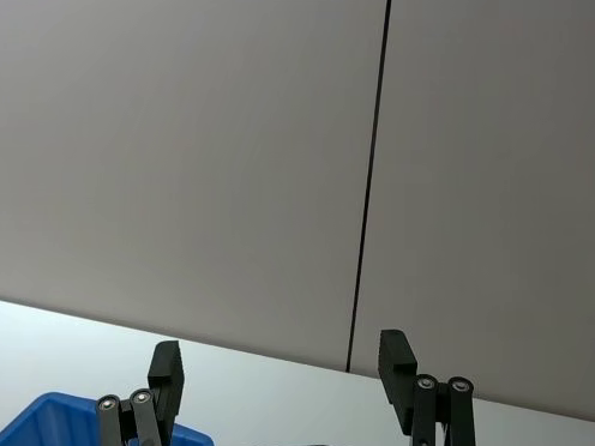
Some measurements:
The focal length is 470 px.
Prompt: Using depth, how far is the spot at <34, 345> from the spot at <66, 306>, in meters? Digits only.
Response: 0.088

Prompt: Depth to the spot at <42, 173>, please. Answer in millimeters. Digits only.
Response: 592

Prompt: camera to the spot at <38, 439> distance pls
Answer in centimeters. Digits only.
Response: 41.4

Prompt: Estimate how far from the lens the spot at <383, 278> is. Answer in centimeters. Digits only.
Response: 54.8

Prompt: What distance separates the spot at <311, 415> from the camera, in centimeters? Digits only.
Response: 52.3

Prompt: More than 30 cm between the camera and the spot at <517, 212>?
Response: yes

